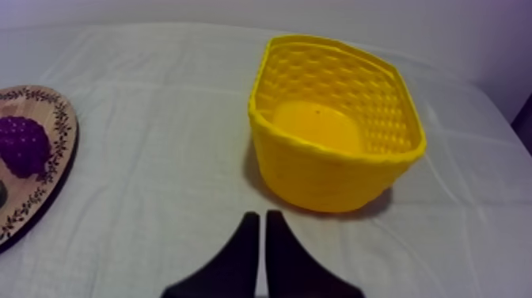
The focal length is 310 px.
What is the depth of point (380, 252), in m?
0.300
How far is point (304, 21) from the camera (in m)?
0.609
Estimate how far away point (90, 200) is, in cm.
27.3
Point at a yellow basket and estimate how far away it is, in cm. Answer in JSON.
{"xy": [339, 135], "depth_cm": 41.7}
